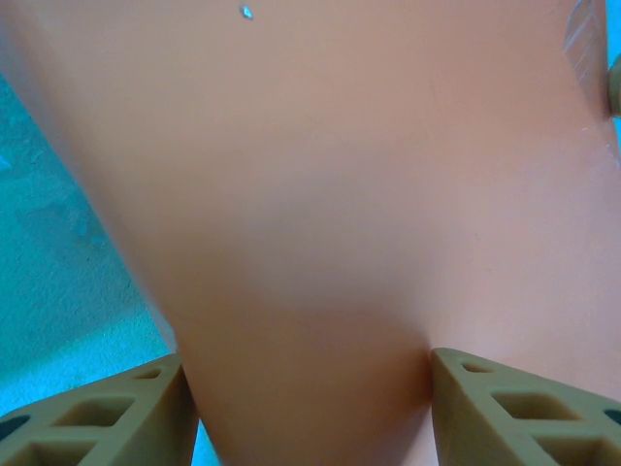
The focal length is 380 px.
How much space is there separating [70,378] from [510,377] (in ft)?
0.390

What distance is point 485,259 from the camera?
0.372 feet

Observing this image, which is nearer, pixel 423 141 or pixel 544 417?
pixel 544 417

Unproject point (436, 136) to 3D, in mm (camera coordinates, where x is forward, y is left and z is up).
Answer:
(105, -36, 26)

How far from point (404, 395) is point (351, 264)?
36 mm

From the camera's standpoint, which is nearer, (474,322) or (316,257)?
(316,257)

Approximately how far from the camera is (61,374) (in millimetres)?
111

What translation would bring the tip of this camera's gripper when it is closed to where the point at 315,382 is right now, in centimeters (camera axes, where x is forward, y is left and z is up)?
(-0.9, -0.1, 0.0)

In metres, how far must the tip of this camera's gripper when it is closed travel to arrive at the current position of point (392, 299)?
0.027

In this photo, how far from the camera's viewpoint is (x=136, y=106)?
0.235 feet

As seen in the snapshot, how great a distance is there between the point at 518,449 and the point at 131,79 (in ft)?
0.294

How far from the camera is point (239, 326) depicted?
8.0 cm

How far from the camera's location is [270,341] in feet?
0.267

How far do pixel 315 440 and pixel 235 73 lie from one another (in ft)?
0.275

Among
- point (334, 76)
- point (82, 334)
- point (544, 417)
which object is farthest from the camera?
point (82, 334)

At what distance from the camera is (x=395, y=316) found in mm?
94

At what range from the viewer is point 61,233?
0.110 metres

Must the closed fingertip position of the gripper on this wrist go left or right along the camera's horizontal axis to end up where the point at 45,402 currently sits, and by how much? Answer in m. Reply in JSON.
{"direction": "left", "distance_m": 0.049}

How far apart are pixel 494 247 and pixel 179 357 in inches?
3.73

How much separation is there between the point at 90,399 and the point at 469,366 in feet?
0.252

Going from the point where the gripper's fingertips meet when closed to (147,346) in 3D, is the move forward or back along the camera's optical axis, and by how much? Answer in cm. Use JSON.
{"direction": "forward", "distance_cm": 2.9}

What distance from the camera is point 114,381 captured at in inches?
3.03

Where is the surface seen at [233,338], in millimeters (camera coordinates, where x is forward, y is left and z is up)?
(80, 15, -23)

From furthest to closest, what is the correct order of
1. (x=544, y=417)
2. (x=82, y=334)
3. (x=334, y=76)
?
1. (x=82, y=334)
2. (x=334, y=76)
3. (x=544, y=417)

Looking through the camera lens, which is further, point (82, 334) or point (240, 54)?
point (82, 334)

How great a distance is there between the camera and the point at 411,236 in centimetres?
10.0

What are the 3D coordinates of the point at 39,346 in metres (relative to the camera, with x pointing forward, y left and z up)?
(0.109, 0.078, -0.034)
